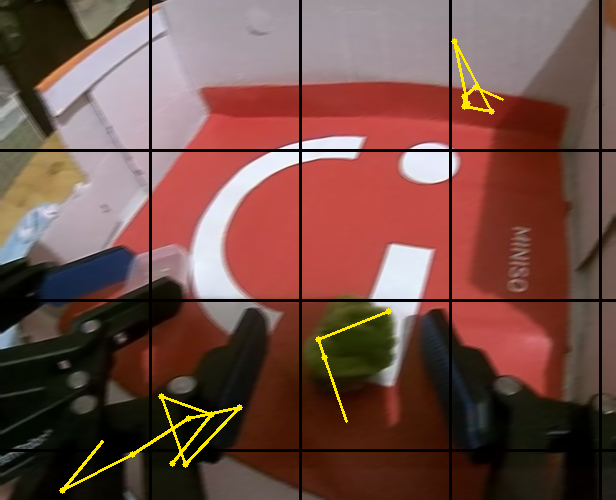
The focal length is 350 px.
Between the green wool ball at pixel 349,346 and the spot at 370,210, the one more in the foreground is the green wool ball at pixel 349,346.
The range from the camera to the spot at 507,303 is 12 cm.
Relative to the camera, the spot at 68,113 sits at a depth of 16 cm.
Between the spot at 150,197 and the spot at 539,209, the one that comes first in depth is the spot at 539,209.
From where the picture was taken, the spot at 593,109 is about 12 cm away.
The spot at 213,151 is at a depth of 24 cm.
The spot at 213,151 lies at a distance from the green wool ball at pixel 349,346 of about 19 cm.
